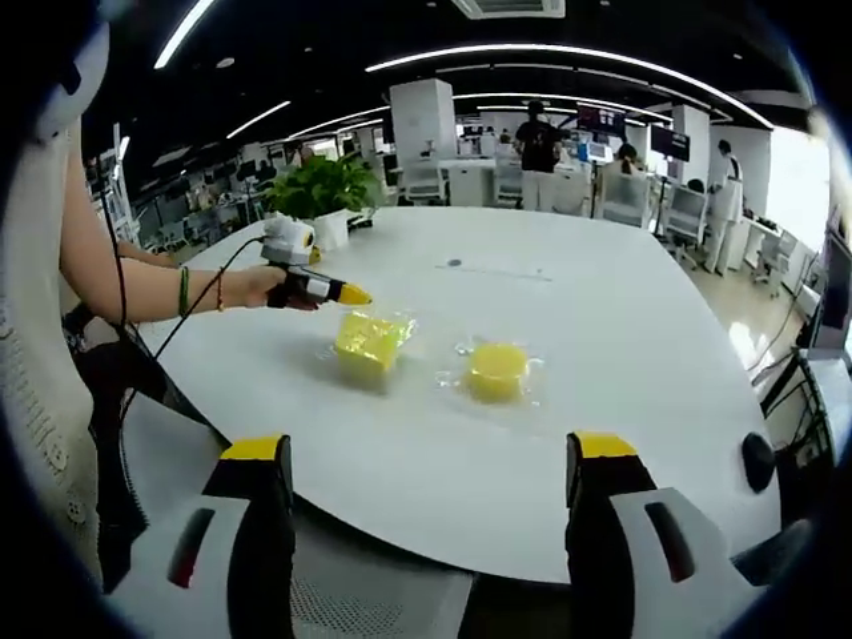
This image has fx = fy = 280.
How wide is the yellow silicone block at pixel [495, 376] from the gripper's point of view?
3.1 inches
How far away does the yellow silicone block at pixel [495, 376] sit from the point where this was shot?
13.5 inches
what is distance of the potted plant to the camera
30.5 inches
